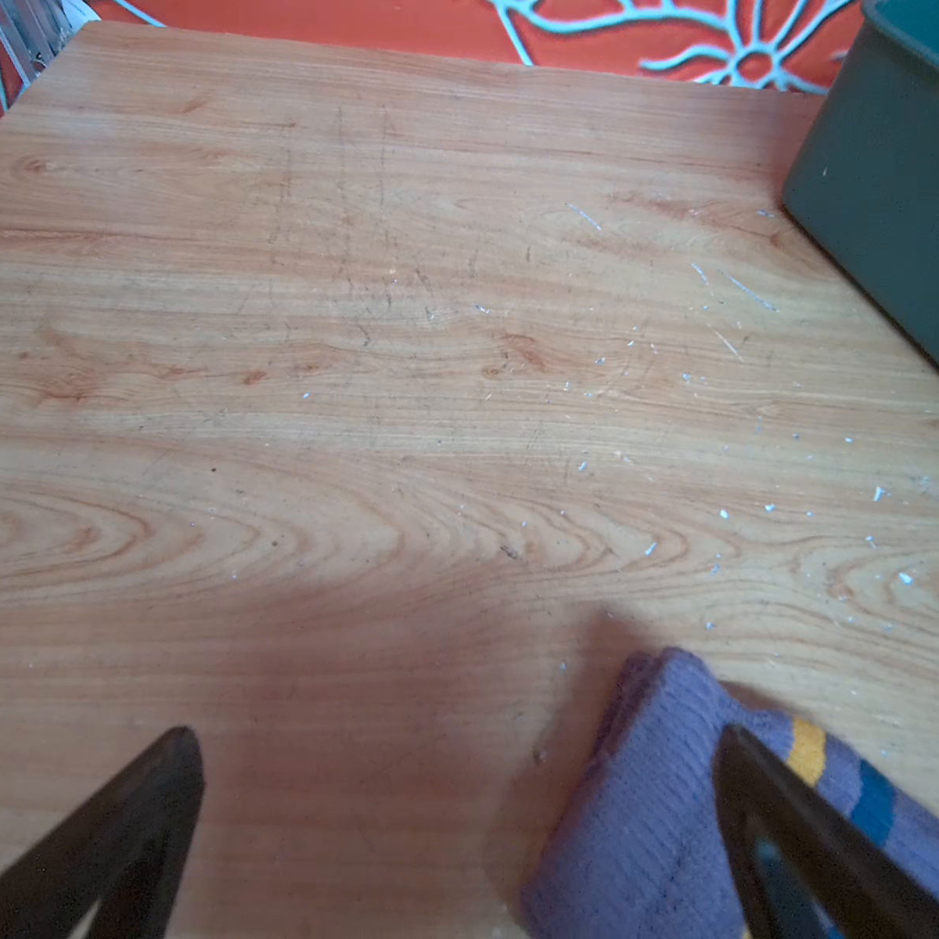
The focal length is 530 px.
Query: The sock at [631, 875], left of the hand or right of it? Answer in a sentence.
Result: With the gripper as reference, the sock at [631, 875] sits to the right.
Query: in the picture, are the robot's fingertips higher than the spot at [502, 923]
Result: Yes.
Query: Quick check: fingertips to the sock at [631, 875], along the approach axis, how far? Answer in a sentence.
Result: The fingertips would come level with the sock at [631, 875] after a forward move of 1.0 centimeters.
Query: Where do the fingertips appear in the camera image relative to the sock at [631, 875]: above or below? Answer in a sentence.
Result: The fingertips appear above the sock at [631, 875] in the camera image.
